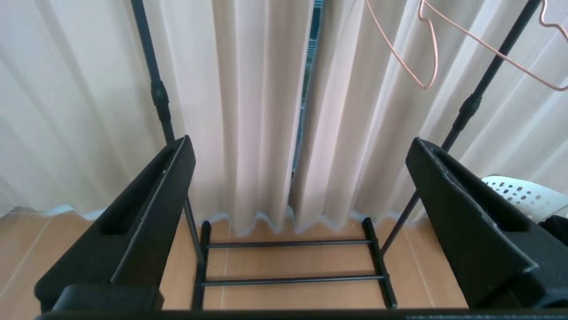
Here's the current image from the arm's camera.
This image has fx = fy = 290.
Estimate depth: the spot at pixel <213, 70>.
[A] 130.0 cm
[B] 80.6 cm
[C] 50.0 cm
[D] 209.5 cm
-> B
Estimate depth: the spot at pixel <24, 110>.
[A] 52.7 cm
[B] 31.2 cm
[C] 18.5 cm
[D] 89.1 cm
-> D
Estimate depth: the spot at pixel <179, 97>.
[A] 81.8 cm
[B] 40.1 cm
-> A
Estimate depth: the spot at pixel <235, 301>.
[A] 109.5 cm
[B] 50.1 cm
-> A
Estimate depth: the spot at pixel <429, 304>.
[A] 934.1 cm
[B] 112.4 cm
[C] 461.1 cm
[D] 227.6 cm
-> B
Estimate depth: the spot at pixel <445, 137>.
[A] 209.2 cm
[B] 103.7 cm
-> B
